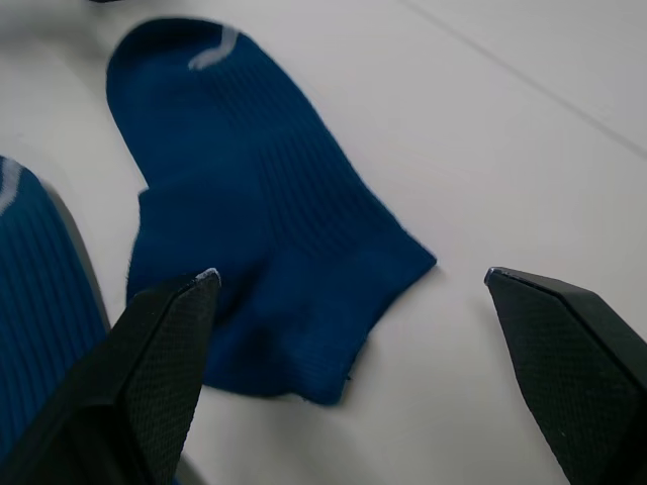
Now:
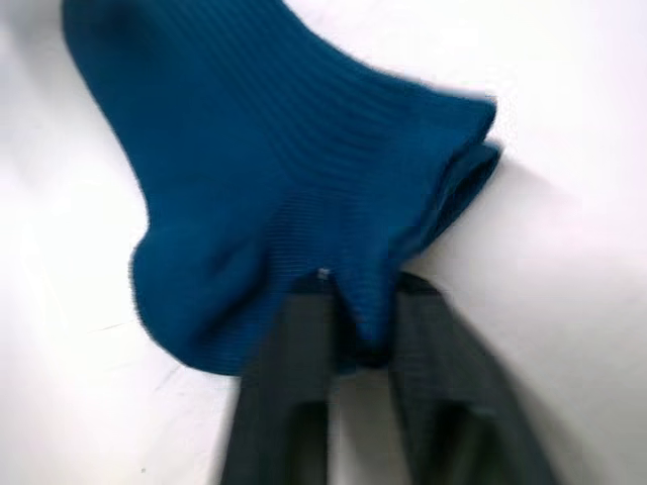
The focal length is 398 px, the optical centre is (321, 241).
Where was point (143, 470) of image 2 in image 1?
out of view
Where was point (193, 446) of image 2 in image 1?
out of view
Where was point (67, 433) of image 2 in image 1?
out of view
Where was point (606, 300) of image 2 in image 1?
out of view
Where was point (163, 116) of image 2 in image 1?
out of view
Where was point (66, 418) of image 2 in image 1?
out of view
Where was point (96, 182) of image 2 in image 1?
out of view
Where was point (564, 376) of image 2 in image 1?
out of view
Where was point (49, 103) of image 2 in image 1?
out of view
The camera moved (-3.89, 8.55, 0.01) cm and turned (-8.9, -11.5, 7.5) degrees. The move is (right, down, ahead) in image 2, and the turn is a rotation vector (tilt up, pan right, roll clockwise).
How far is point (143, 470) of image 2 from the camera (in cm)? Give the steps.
Match in image 1: out of view, so can't triangulate
Depth ≈ 10.5 cm
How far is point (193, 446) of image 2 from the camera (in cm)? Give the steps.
Match in image 1: out of view, so can't triangulate
Depth ≈ 10.4 cm
